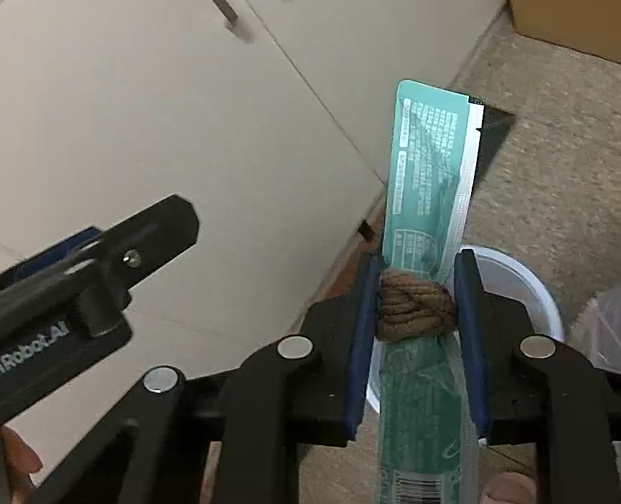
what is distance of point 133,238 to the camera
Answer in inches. 4.9
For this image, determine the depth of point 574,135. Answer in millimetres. 720
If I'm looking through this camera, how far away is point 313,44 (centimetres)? 53.5
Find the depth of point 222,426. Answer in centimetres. 7.7
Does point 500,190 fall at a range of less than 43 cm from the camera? no
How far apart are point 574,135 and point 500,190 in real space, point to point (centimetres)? 18.7
